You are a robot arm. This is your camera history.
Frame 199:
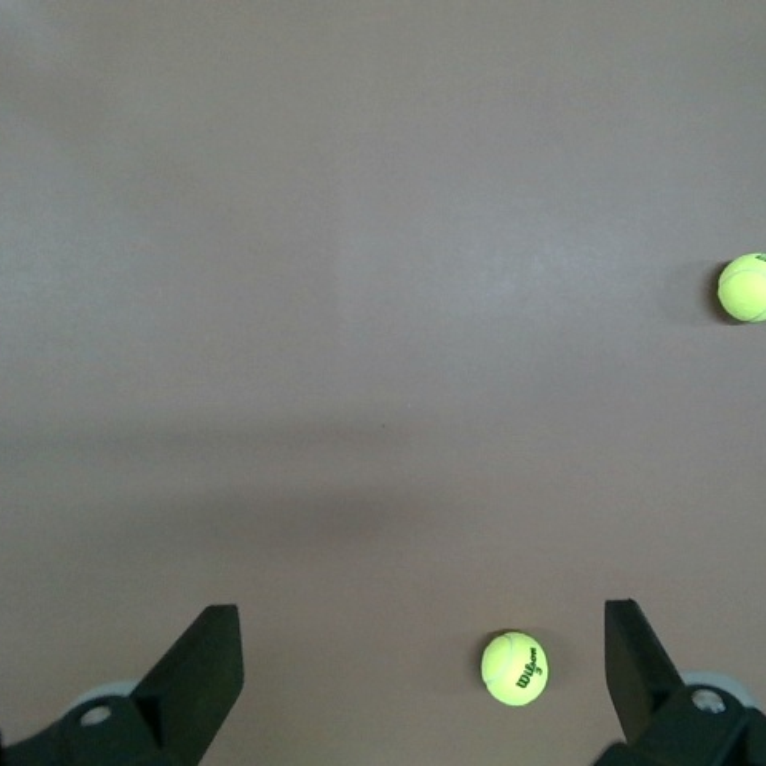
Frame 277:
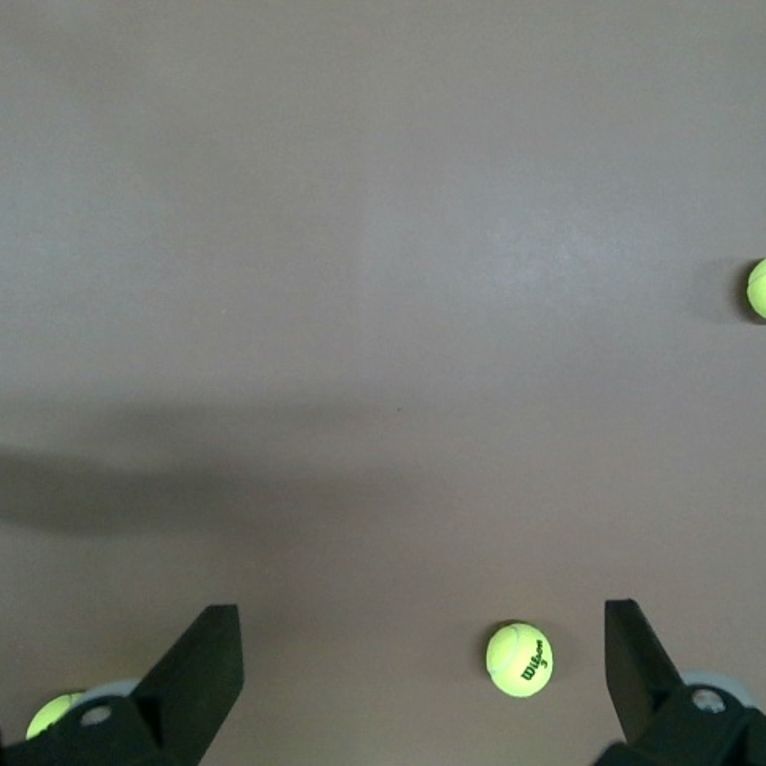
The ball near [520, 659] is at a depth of 60 cm.
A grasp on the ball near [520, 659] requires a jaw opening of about 7 cm.
